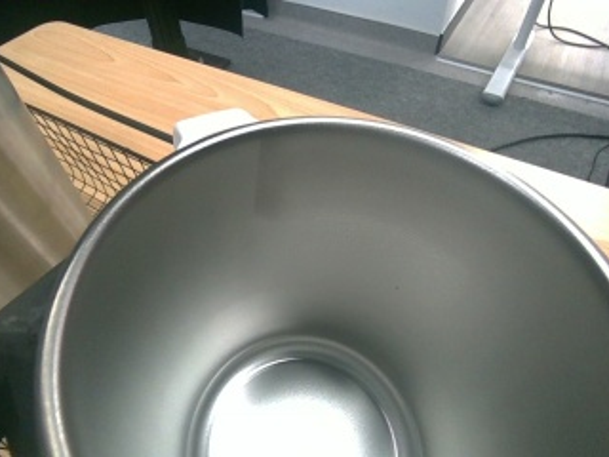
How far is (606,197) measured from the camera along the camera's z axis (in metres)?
0.324

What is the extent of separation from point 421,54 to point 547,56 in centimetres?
48.5

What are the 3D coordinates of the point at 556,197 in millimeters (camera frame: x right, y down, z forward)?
(194, -24, 324)

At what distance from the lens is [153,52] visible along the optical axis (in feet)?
1.502

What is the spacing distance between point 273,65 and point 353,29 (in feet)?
1.290

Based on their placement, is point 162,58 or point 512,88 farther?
point 512,88

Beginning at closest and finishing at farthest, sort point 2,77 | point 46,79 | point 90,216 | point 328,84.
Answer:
point 2,77 → point 90,216 → point 46,79 → point 328,84

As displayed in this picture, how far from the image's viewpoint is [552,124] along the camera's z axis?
138.1 centimetres

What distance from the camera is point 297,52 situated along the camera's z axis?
163.3 centimetres

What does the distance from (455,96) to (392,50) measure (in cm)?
34.6

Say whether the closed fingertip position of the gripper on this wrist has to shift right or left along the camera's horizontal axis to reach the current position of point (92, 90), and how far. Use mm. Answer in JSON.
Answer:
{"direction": "left", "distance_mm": 222}

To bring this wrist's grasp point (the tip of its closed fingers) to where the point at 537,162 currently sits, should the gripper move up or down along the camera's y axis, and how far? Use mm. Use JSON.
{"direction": "up", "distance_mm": 208}

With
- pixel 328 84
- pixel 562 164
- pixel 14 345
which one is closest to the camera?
pixel 14 345

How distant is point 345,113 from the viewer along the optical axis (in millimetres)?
390

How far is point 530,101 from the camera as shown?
4.794ft

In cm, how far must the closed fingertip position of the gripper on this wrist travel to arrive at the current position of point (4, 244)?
15.3

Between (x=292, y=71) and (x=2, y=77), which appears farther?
(x=292, y=71)

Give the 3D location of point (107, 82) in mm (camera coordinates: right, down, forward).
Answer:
(-205, -152, 421)

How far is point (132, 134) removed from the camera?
36.8 centimetres

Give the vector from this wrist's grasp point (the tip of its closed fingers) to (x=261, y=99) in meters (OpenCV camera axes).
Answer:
(-0.047, -0.132, 0.291)

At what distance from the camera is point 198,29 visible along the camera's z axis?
176.3 centimetres

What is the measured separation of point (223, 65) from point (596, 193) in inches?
57.47

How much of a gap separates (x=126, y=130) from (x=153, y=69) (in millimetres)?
103

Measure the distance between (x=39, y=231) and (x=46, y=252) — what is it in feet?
0.047

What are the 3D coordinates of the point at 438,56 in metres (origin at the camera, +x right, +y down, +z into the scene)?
(0.516, -0.665, 1.609)

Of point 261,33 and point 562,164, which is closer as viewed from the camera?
point 562,164

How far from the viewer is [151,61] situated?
0.447 metres
